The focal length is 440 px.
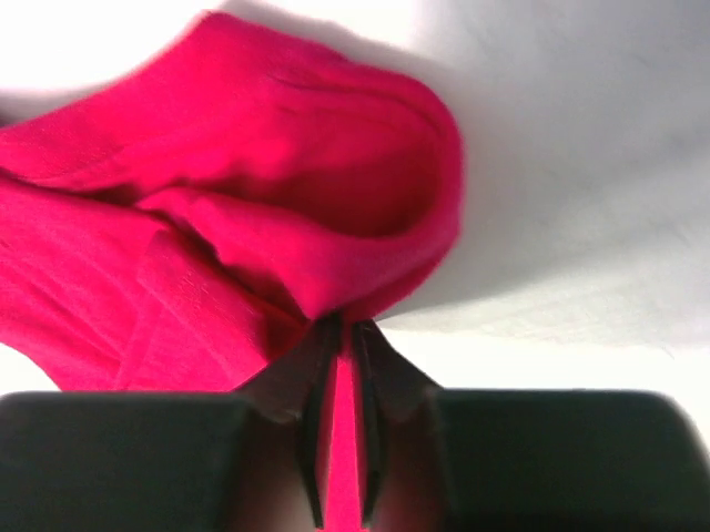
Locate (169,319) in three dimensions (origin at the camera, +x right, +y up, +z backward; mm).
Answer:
(-69, -21, -164)

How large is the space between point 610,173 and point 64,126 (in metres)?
0.15

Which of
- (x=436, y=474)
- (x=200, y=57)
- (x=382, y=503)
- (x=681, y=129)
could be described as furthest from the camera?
(x=200, y=57)

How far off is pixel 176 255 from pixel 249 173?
4.1 centimetres

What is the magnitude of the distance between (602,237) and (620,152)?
0.02 m

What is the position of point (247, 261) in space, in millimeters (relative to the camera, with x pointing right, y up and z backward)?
(-32, 1, -135)

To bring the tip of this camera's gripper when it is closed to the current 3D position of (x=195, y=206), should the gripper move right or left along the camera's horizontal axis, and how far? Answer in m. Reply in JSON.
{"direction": "left", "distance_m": 0.044}

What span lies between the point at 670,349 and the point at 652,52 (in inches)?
3.37

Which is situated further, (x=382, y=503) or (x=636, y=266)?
(x=636, y=266)

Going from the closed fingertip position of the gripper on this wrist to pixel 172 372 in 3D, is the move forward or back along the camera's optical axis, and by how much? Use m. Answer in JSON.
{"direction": "forward", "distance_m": 0.032}

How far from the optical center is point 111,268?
15.6cm

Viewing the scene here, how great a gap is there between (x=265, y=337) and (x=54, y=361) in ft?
0.43

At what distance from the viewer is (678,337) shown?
12.0 cm

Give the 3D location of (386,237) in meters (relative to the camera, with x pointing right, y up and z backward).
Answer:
(0.009, 0.007, -0.119)

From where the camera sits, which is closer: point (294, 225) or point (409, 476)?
point (409, 476)

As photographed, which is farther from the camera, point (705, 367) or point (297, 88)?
point (705, 367)

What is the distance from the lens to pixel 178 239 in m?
0.14

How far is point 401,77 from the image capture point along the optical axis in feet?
0.31

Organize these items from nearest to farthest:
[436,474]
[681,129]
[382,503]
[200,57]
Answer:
[436,474], [382,503], [681,129], [200,57]

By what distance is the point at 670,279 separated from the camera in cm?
10.8

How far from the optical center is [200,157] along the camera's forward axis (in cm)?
12.3

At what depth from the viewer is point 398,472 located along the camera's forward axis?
51 mm

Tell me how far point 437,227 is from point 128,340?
0.459 ft

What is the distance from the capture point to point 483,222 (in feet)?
0.37

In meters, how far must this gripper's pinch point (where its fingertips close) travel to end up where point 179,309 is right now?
0.06

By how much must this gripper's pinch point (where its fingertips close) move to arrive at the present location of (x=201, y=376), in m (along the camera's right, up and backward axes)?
(-0.060, -0.027, -0.030)

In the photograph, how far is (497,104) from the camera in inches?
3.63
